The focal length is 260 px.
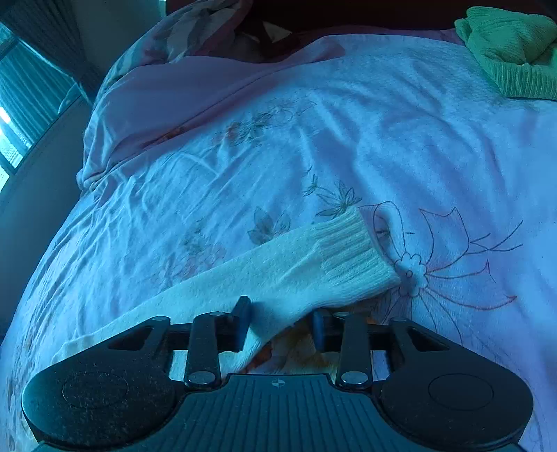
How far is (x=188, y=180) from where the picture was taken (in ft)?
1.142

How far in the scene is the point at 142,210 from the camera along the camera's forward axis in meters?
0.363

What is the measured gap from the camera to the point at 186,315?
17.2 cm

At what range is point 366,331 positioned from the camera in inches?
3.20

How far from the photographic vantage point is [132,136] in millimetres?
482

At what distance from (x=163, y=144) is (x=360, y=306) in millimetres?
509

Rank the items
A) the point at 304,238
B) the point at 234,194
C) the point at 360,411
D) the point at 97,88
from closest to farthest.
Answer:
the point at 360,411, the point at 304,238, the point at 234,194, the point at 97,88

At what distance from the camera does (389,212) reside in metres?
0.178

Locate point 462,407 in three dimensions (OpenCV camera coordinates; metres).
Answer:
(0.041, 0.037, 0.038)

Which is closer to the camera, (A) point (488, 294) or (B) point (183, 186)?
(A) point (488, 294)

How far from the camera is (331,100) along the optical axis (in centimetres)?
31.2

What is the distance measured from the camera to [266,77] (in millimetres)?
459

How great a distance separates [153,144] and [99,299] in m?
0.361

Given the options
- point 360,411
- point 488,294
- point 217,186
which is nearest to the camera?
point 360,411

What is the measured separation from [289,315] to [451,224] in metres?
0.122

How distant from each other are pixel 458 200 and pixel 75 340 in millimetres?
453

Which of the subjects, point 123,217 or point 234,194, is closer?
point 234,194

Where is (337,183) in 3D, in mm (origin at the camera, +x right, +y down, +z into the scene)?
(52, -50, 221)

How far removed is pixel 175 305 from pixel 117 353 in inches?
5.09

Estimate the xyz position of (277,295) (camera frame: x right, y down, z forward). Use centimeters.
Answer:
(0.0, 3.2, 14.9)

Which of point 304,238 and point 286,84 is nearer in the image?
point 304,238

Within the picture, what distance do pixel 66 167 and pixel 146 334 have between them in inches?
72.98

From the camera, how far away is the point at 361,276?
138 millimetres
